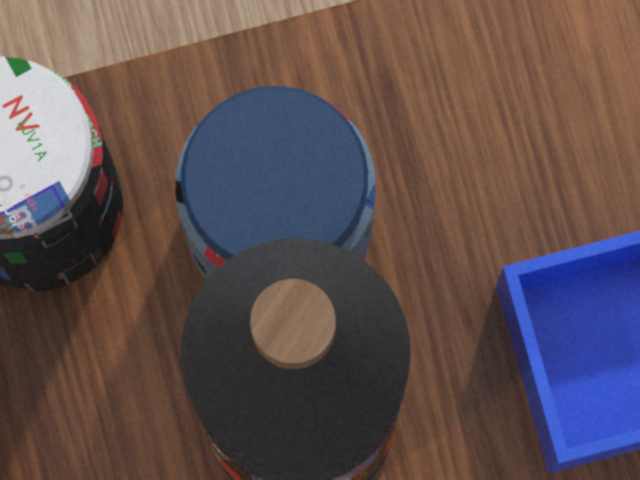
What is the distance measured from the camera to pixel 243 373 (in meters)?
0.933

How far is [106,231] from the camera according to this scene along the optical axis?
117.8 centimetres

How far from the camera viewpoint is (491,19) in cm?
123.7

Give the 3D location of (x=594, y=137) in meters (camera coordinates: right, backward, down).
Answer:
(0.132, -1.226, -0.049)

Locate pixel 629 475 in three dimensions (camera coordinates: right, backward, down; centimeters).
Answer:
(14.5, -119.7, 11.1)

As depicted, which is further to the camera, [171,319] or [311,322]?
[171,319]

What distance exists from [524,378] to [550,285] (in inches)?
1.90

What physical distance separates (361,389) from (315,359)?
49mm

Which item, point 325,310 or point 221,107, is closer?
point 325,310

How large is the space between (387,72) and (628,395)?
0.194m

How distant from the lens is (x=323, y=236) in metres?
1.101

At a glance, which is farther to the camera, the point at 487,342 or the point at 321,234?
the point at 487,342

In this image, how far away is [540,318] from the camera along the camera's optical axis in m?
1.208

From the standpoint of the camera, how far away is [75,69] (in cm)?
219.6

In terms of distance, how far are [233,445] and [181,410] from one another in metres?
0.240

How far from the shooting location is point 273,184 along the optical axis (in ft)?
3.625

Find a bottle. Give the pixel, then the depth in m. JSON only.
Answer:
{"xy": [297, 363], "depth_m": 0.895}

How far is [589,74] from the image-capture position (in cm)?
123.2
